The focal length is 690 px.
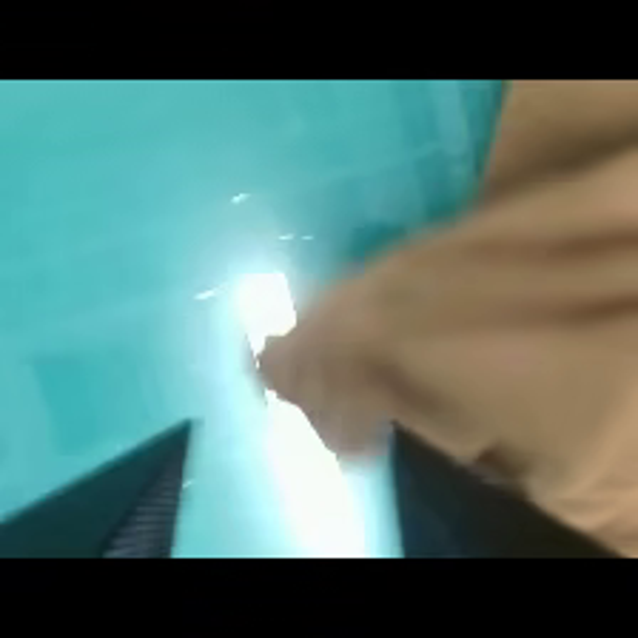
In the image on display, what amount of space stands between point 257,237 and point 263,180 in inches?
0.90

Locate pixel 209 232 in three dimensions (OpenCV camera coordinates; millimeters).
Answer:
(-36, -40, 279)

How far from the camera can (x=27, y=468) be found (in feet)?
0.980

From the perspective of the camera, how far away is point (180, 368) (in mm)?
287

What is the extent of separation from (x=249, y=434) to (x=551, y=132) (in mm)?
170

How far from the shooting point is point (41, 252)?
0.287 m

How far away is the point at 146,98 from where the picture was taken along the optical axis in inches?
10.84

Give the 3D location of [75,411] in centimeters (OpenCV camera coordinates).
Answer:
(-9.5, 3.5, 29.3)

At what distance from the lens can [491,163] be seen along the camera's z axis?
265 millimetres

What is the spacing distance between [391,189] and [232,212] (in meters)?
0.064

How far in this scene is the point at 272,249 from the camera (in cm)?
27.8

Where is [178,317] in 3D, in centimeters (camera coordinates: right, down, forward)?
(-5.0, -0.5, 28.4)

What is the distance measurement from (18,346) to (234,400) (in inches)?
3.78

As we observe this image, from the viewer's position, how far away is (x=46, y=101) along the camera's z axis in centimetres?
28.0

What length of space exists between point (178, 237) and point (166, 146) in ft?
0.121

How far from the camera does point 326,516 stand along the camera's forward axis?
29.4 cm

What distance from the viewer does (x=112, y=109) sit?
0.909 ft

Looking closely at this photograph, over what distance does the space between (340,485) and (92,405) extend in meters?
0.111
